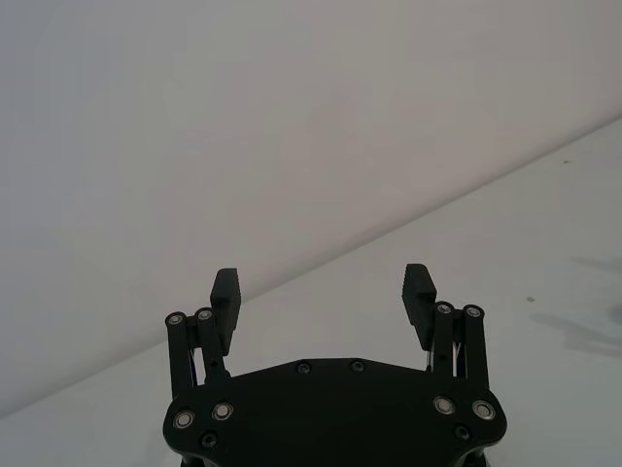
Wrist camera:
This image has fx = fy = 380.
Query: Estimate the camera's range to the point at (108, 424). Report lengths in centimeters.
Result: 26.3
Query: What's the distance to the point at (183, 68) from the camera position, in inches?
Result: 11.3
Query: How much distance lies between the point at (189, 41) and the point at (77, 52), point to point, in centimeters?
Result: 7.5
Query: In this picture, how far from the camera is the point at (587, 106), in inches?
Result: 21.5
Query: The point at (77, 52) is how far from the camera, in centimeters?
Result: 25.4
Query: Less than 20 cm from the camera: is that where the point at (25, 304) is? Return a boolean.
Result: false
